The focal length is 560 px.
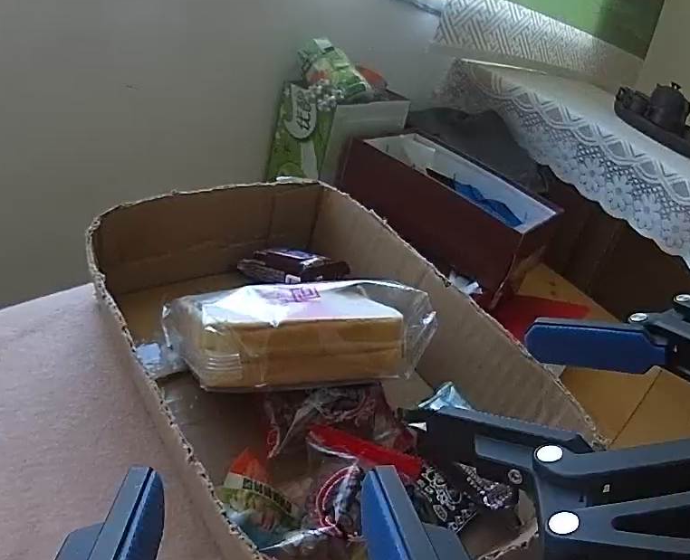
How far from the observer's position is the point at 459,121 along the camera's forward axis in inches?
42.53

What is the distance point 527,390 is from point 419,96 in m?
0.948

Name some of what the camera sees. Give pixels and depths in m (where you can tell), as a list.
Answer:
- cardboard box [347,242]: 0.371 m
- lace-covered cabinet [618,153]
- bagged bread loaf [292,336]: 0.237 m

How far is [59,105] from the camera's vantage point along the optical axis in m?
0.608

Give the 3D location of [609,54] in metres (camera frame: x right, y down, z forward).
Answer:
(0.904, -0.763, 1.616)

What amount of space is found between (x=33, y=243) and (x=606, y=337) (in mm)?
715

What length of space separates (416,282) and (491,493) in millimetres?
137

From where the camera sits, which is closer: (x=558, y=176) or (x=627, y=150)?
(x=627, y=150)

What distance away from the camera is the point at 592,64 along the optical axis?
1.554 meters

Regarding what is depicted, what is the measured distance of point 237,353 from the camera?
0.737 feet

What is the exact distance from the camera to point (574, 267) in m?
1.378

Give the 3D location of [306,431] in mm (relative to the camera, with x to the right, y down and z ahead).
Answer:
(-17, 70, 249)

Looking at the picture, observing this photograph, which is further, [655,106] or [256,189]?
[655,106]

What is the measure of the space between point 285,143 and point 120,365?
0.669 metres

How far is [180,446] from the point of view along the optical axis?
0.189 metres

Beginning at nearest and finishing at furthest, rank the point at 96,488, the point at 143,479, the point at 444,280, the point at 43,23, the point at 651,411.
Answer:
1. the point at 143,479
2. the point at 96,488
3. the point at 444,280
4. the point at 43,23
5. the point at 651,411

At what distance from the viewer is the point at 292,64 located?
0.846m

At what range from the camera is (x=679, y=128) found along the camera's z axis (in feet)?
3.532
